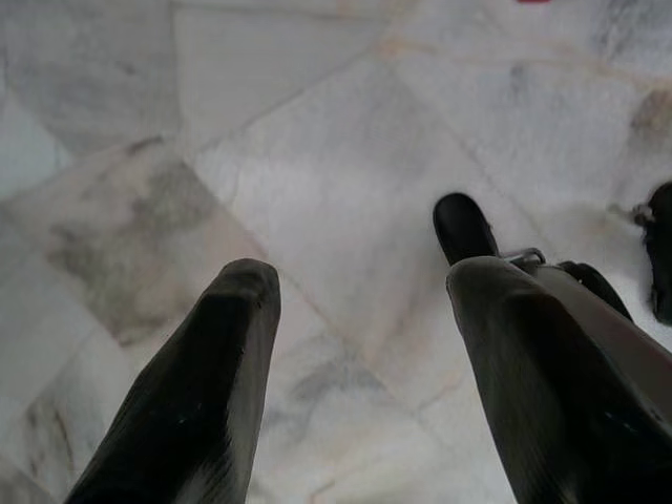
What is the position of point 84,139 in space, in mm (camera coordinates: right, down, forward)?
(-429, -191, 708)

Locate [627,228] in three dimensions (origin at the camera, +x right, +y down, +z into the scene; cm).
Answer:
(41.0, -3.6, 60.9)

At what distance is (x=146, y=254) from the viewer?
71.0 cm

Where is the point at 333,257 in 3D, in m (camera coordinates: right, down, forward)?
(-0.012, 0.007, 0.664)

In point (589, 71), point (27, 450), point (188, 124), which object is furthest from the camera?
point (27, 450)

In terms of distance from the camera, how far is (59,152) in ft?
2.360

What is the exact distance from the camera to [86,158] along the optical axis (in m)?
0.711

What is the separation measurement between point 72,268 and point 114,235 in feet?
0.354

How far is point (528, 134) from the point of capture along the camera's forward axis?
61.3 centimetres

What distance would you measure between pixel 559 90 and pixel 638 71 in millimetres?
106

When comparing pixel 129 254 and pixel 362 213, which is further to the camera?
pixel 129 254

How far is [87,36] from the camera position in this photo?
0.688 meters

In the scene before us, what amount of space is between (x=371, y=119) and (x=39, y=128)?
1.858 feet

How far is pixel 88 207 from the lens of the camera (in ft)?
2.365

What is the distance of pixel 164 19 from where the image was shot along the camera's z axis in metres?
0.663

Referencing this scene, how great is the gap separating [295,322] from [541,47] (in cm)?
54.3

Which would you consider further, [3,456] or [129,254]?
[3,456]

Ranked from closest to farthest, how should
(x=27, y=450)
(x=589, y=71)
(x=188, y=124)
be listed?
(x=589, y=71)
(x=188, y=124)
(x=27, y=450)

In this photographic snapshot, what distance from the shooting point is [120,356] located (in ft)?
2.441

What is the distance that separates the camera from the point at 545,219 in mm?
622

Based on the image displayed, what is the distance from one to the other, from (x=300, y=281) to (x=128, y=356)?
0.341m

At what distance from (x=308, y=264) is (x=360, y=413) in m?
0.253

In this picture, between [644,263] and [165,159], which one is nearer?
[644,263]
